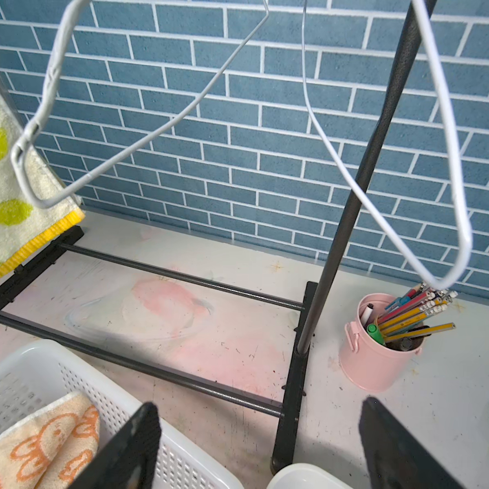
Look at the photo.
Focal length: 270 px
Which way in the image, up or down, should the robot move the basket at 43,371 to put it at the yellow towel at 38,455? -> Down
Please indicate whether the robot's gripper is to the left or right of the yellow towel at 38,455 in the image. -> Right
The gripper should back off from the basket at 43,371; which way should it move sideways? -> Right
